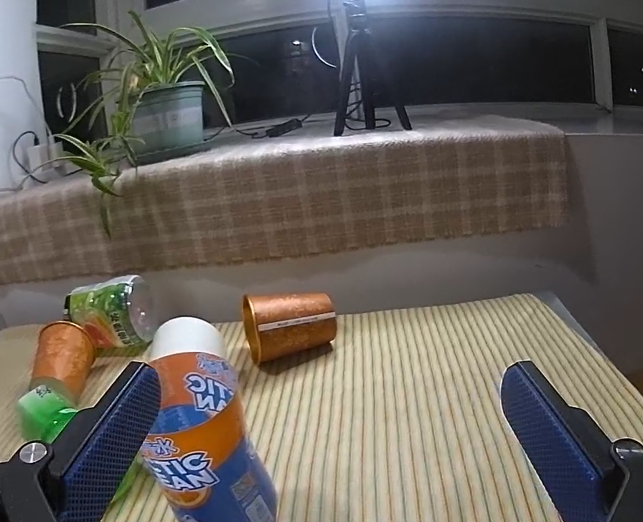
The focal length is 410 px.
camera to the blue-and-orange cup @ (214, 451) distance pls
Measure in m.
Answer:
0.170 m.
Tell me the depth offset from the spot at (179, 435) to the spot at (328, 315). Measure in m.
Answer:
0.236 m.
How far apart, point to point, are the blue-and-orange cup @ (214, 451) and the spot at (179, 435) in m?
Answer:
0.018 m.
